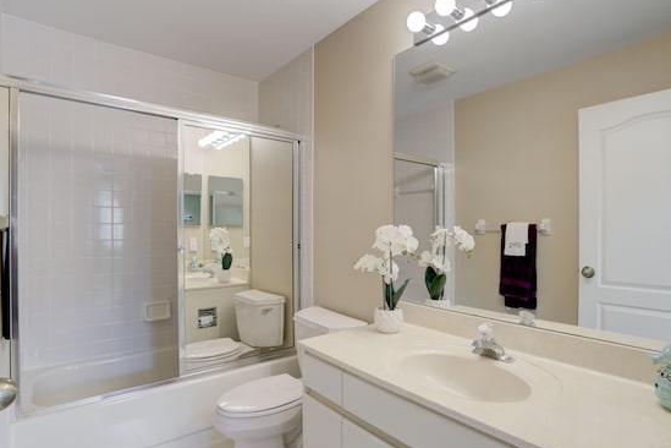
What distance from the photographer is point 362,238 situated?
81.1 inches

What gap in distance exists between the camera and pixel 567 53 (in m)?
1.27

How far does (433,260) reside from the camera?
1.64 m

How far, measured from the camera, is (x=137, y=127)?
104 inches

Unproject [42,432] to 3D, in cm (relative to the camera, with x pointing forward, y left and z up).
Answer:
(165, 133, -95)

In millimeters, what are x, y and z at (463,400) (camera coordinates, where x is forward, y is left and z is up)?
(950, -351, -482)

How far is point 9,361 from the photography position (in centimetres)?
163

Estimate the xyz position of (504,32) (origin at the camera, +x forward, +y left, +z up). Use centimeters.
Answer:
(146, -69, 78)

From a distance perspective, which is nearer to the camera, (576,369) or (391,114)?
(576,369)

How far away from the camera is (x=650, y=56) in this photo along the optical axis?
106cm

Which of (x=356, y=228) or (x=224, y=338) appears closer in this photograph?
(x=356, y=228)

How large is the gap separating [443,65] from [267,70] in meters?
1.61

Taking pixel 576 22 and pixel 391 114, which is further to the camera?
pixel 391 114

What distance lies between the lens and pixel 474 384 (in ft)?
4.07

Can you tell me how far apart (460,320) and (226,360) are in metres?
1.51

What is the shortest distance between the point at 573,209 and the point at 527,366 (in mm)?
568

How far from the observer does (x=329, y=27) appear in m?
2.23

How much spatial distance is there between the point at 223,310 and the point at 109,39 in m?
1.91

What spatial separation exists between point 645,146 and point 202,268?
240 cm

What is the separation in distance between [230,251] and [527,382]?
208cm

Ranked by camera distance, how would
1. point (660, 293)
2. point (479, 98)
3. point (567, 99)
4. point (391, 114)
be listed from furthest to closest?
point (391, 114) → point (479, 98) → point (567, 99) → point (660, 293)

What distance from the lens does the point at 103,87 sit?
8.02 ft

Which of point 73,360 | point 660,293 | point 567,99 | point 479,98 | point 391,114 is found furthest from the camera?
point 73,360
